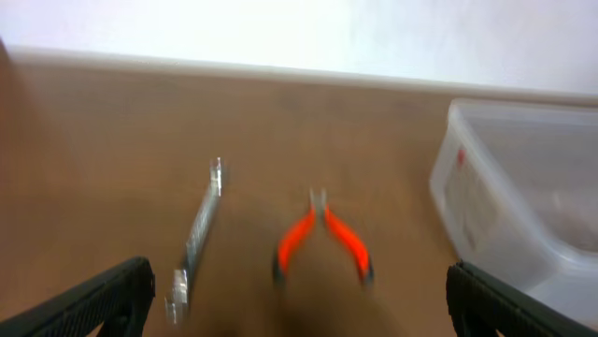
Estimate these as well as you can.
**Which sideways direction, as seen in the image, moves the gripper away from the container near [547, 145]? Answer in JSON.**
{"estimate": "left"}

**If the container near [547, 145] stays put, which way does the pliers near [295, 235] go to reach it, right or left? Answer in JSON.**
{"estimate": "right"}

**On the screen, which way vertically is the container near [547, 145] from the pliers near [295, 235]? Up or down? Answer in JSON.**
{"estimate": "up"}

